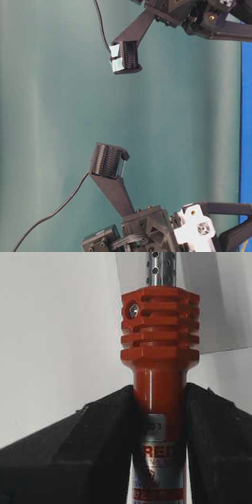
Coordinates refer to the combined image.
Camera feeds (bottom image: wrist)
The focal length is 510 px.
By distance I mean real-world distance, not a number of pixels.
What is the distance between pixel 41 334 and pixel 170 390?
0.079 meters

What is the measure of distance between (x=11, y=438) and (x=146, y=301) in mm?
95

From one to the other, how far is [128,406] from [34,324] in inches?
3.34

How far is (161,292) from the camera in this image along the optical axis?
15.0cm

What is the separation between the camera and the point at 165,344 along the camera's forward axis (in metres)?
0.150

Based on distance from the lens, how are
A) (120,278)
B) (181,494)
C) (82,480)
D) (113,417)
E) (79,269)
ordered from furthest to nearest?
(79,269) > (120,278) > (181,494) > (113,417) > (82,480)

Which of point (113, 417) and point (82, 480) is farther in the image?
point (113, 417)

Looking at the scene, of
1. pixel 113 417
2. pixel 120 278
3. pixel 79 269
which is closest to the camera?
pixel 113 417

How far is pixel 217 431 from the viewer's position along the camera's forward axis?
103mm

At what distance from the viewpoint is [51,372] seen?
0.210m

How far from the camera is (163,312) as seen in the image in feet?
0.491

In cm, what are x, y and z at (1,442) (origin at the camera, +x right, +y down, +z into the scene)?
(-5.1, 2.7, 21.3)

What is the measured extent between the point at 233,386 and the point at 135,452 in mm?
71

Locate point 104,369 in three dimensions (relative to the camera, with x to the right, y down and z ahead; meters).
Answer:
(-0.009, -0.004, 0.208)

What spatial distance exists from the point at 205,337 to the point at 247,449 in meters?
0.100

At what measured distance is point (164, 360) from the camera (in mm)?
147

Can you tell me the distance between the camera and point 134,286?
7.30 inches

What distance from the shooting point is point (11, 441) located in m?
0.213

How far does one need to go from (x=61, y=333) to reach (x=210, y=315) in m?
0.062

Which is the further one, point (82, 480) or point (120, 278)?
point (120, 278)

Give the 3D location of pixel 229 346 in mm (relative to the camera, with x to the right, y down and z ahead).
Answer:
(38, -12, 186)

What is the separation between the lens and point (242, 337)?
0.609ft

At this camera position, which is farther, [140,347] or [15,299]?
[15,299]
